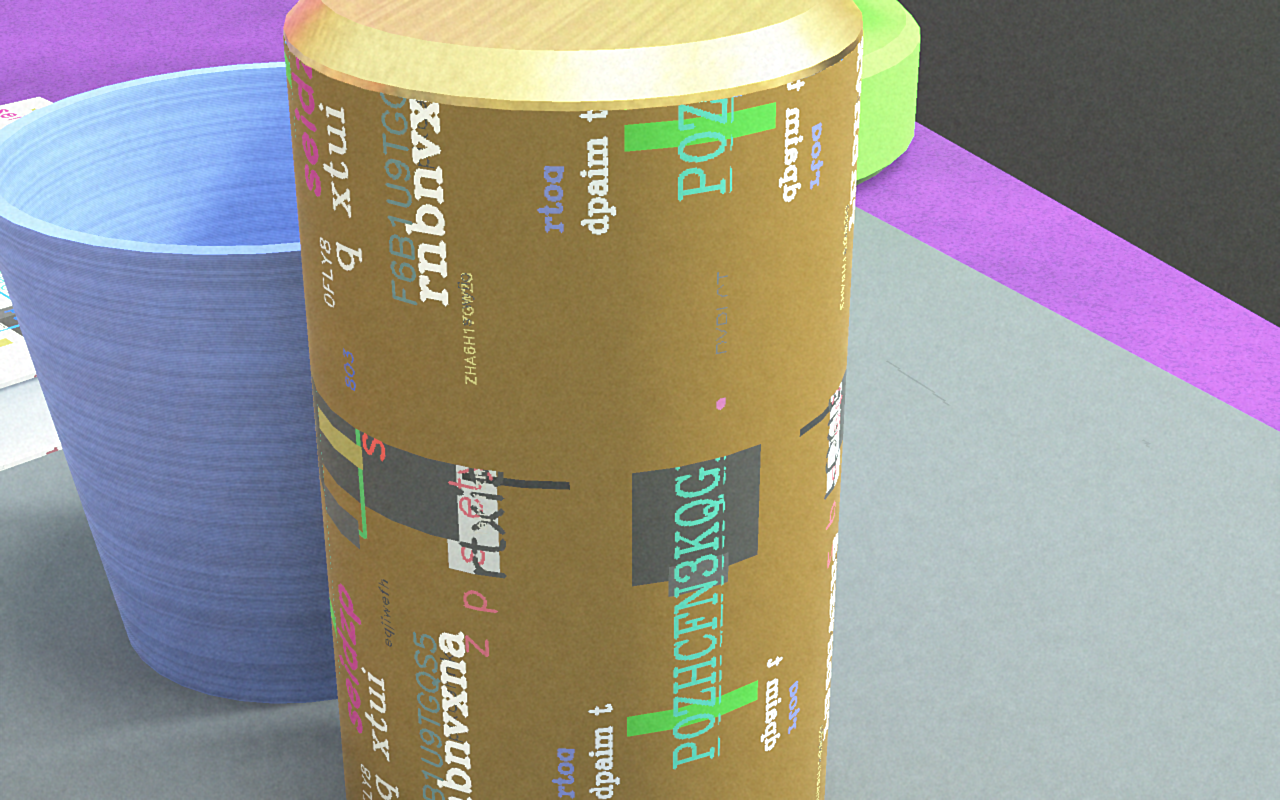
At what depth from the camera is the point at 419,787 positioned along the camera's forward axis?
0.787ft

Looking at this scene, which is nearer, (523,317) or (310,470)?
(523,317)

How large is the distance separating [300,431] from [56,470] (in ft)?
0.386

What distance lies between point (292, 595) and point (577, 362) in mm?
102

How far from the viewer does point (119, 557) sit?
0.300m

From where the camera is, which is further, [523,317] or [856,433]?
[856,433]

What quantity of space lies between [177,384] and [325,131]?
2.88 inches

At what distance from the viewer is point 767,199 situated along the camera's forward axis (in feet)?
0.680

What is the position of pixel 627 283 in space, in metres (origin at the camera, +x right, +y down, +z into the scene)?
(-0.001, -0.012, 0.204)

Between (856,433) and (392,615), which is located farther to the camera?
(856,433)

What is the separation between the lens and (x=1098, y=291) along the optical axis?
17.86 inches

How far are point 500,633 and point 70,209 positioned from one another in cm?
13.3

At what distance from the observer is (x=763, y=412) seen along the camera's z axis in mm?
219

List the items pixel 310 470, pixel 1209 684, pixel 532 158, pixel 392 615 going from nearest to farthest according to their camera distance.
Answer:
pixel 532 158
pixel 392 615
pixel 310 470
pixel 1209 684

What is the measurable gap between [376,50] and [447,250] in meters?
0.022

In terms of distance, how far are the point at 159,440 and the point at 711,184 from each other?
0.363 ft

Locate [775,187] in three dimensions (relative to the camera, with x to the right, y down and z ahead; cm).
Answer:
(1.4, -2.3, 20.7)

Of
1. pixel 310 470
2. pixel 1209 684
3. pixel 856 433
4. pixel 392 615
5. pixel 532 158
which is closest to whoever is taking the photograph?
pixel 532 158

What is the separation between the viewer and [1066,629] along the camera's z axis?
0.324 m

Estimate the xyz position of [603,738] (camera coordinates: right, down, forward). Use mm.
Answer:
(-4, 40, 229)

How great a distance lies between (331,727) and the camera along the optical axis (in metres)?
0.300

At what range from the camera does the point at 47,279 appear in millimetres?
270

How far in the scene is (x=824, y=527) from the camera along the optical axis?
23.8 cm
